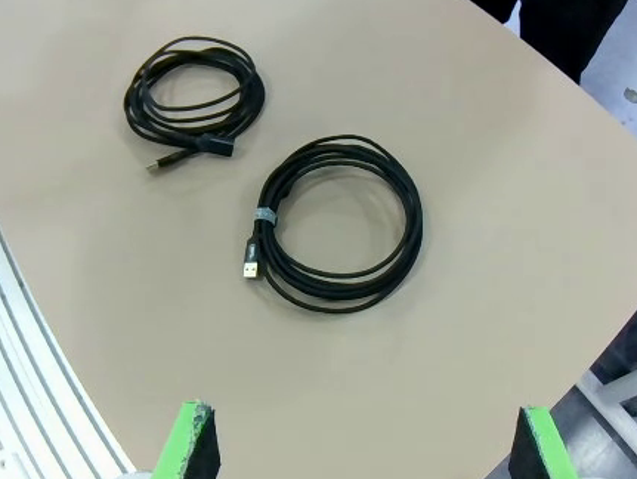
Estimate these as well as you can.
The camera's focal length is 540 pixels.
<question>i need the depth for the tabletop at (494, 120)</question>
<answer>20.8 in from the camera.</answer>
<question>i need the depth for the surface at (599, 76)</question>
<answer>71.4 in from the camera.</answer>
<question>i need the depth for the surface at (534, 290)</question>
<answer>17.4 in from the camera.</answer>
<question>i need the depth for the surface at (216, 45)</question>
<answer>22.4 in from the camera.</answer>
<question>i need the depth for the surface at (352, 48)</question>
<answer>22.4 in from the camera.</answer>
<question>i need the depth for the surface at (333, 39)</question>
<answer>22.6 in from the camera.</answer>
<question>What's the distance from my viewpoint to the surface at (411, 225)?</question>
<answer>Estimated at 17.5 in.</answer>
